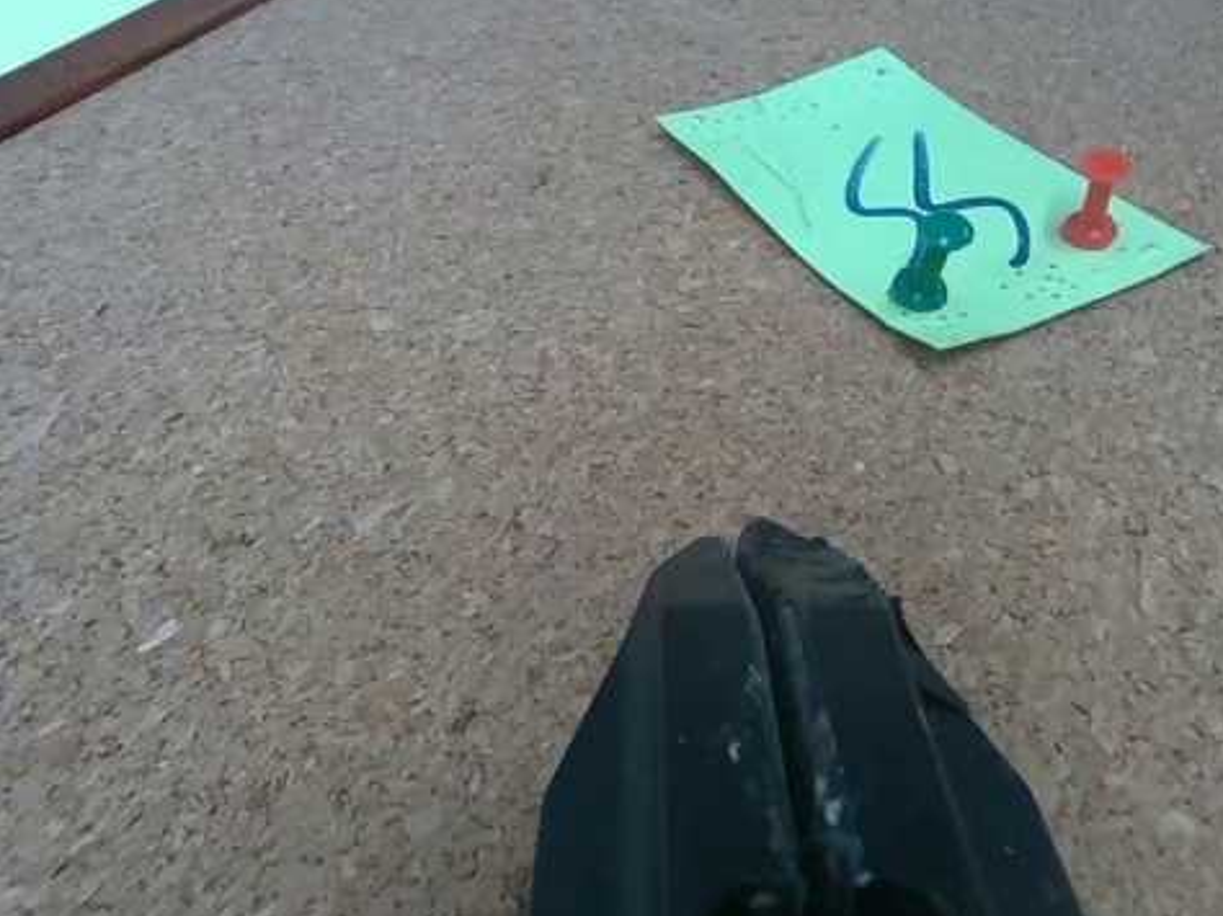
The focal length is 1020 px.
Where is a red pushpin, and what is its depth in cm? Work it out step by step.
Location: (1092, 194)
Endpoints: (1084, 250), (1106, 151)
Span in pixels = sqrt((1106 - 1084)^2 + (250 - 151)^2) = 101 px
Actual span: about 1.4 cm
Distance from the camera = focal length * actual span / span in pixels = 1020 * 1.4 / 101 = 14.1 cm
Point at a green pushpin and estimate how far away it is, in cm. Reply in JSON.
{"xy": [932, 267], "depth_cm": 14.4}
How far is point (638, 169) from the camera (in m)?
0.167
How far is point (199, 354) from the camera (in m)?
0.137
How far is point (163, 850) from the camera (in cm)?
9.1
